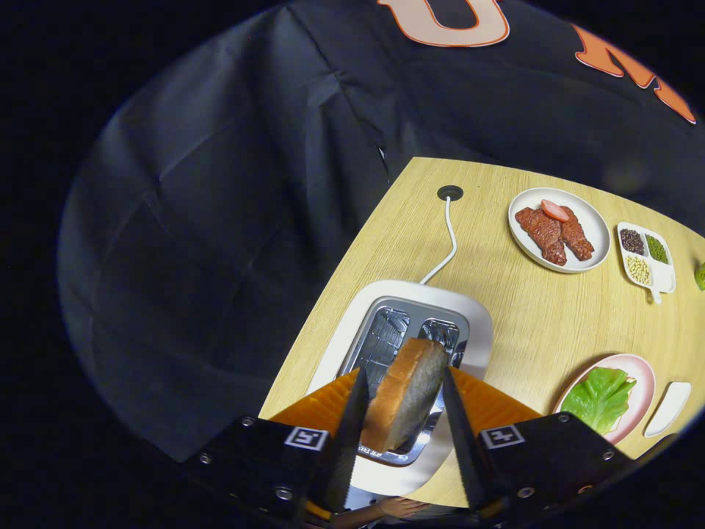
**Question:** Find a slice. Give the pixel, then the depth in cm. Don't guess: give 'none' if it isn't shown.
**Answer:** (405, 393), 10.5 centimetres

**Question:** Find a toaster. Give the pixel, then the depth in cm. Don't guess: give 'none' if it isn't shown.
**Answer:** (399, 323), 18.4 centimetres

